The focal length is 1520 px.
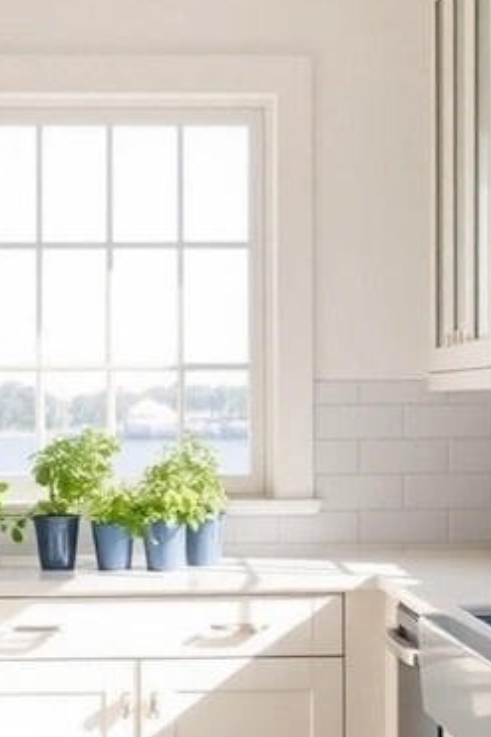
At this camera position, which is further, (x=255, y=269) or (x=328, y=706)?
(x=255, y=269)

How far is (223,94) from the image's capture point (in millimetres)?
4405

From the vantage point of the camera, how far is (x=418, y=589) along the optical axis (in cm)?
354

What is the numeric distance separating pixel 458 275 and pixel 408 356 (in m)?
0.42

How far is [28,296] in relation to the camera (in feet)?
14.6

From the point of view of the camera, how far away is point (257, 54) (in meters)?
4.42

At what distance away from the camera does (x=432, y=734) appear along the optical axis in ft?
10.7

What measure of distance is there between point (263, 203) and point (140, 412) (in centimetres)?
71

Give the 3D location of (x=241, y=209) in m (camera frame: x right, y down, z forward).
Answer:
(-0.01, -0.47, 4.50)

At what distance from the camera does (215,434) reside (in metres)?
4.48

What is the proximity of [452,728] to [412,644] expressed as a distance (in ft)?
1.89

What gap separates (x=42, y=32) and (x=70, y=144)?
0.32 m

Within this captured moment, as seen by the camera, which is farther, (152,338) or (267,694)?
(152,338)

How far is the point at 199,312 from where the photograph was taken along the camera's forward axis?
4495mm

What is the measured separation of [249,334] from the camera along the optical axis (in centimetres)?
450

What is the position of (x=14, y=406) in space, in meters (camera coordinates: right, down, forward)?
(-0.67, 0.11, 4.41)

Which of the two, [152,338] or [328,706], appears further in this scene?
[152,338]

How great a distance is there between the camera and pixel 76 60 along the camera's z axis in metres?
4.35

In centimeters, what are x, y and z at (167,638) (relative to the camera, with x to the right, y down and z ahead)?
(-19, 68, 377)

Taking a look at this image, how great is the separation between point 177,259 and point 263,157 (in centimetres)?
39

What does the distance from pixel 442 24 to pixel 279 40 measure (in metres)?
0.48
